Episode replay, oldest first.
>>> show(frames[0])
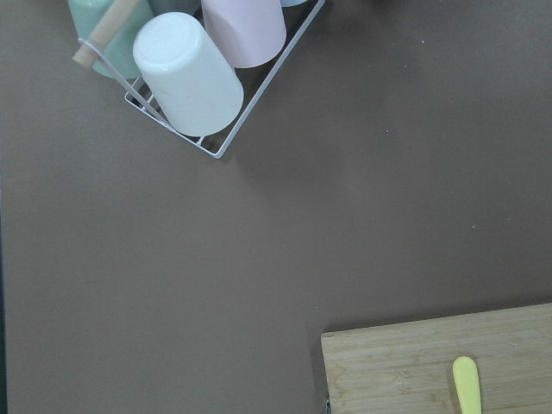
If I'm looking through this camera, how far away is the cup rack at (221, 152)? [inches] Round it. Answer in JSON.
{"result_in": 17}
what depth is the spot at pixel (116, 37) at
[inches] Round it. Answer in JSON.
{"result_in": 13}
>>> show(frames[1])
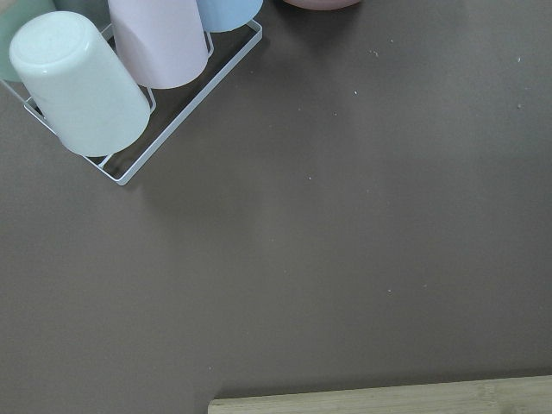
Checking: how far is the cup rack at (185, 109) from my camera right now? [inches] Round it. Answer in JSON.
{"result_in": 16}
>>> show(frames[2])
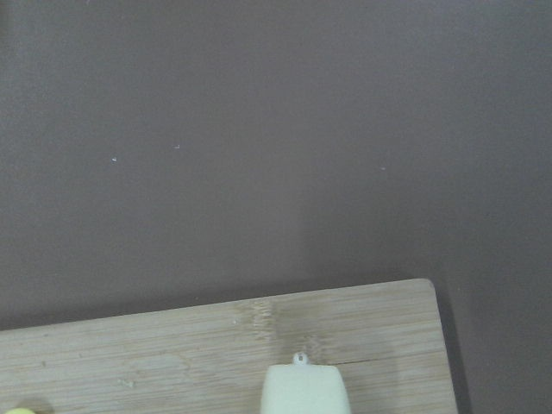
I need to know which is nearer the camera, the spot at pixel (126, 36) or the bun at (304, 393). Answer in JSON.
{"result": "bun at (304, 393)"}
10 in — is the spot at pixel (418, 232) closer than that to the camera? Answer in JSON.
{"result": true}
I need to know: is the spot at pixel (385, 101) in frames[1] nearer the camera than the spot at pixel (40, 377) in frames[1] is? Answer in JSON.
{"result": false}
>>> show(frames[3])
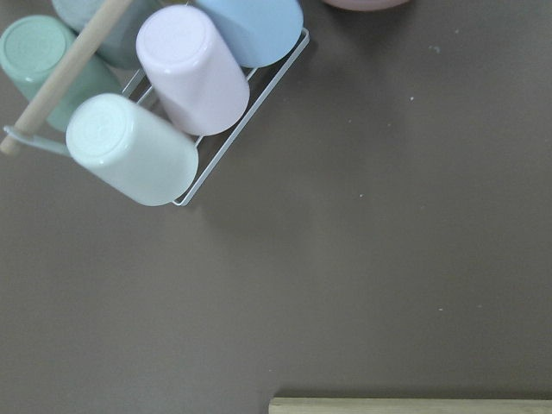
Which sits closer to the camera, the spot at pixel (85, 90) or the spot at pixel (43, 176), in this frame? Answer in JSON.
{"result": "spot at pixel (85, 90)"}
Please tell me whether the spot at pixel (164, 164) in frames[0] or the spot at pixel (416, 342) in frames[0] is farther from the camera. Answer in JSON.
{"result": "spot at pixel (164, 164) in frames[0]"}
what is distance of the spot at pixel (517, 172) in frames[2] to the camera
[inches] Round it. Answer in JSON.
{"result_in": 9}
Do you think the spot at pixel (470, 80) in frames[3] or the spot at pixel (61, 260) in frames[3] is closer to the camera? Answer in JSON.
{"result": "spot at pixel (470, 80) in frames[3]"}
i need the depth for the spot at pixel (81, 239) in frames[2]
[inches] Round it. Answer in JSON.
{"result_in": 9}
